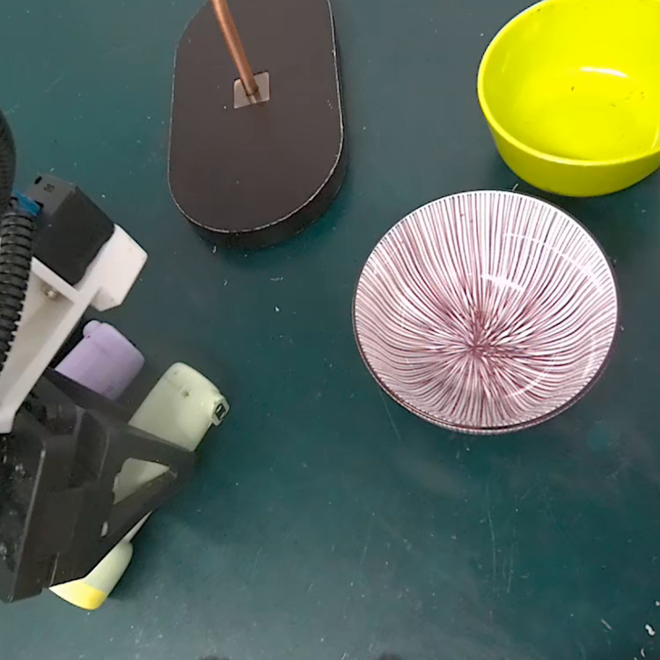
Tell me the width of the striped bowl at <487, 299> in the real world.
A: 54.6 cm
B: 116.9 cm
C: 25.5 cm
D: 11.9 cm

D

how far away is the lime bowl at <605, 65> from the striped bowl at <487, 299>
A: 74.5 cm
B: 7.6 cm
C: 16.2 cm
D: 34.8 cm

C

